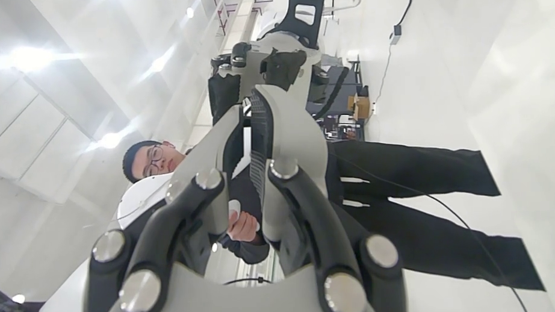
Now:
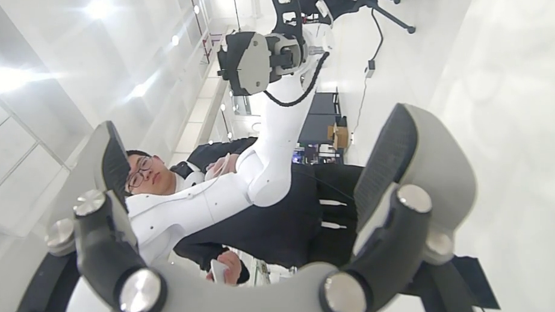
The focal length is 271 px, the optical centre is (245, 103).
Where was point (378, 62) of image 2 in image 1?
[405, 27]
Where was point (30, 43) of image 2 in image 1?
[49, 22]
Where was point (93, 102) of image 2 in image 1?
[114, 78]
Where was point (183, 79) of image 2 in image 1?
[200, 53]
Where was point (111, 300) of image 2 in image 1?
on the gripper
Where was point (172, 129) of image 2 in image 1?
[192, 103]
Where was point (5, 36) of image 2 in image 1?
[25, 16]
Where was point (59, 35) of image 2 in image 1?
[76, 13]
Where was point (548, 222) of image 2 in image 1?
out of view
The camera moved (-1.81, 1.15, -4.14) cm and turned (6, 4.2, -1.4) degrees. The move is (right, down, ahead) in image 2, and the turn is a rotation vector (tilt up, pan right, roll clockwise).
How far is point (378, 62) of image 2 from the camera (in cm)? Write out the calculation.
In image 1: (405, 27)
Lens distortion: small
Without the rotation = (405, 27) rotated by (-6, -4.2, 1.4) degrees = (377, 63)
Parallax in x = 377 - 378 = -1 px, too small to triangulate
Depth ≈ 292.7 cm
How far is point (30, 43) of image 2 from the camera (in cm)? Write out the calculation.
In image 1: (49, 22)
Lens distortion: small
Without the rotation = (49, 22) rotated by (-6, -4.2, 1.4) degrees = (25, 43)
Parallax in x = 25 - 30 = -5 px, too small to triangulate
Depth ≈ 282.2 cm
